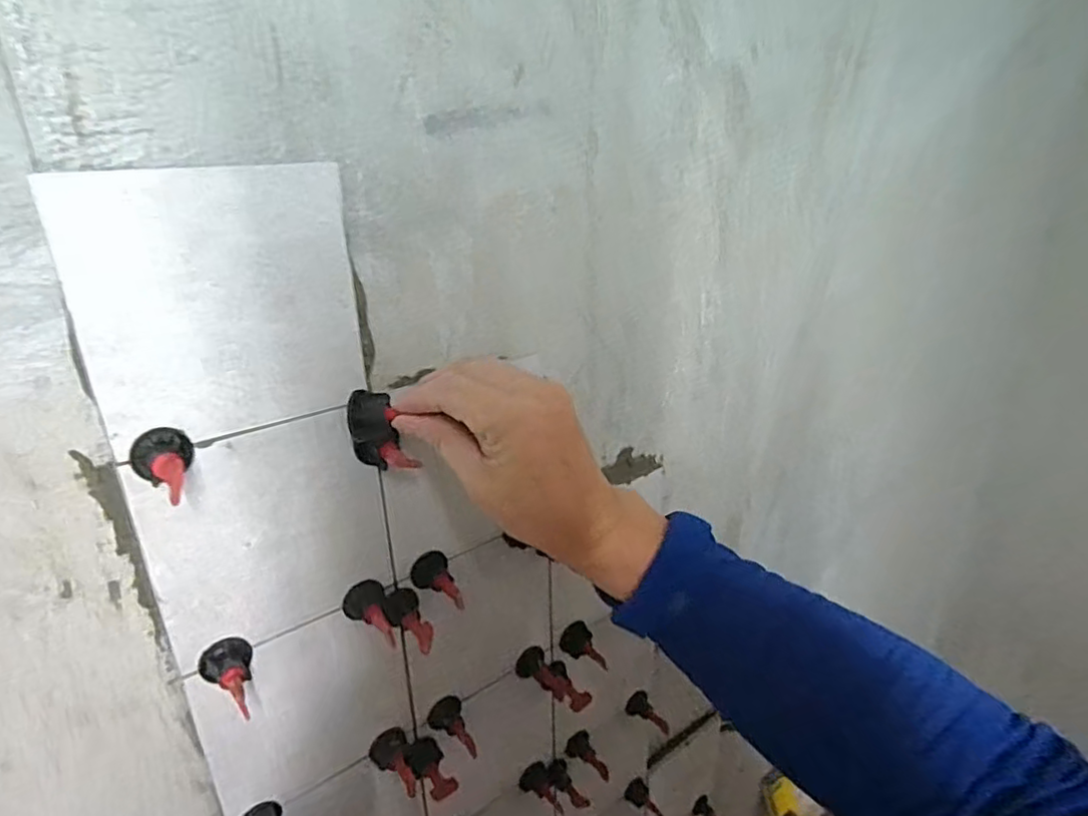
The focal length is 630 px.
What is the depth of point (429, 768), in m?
0.51
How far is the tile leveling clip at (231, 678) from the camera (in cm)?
39.4
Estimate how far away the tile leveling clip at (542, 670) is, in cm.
58.4
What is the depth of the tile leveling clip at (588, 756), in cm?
66.6
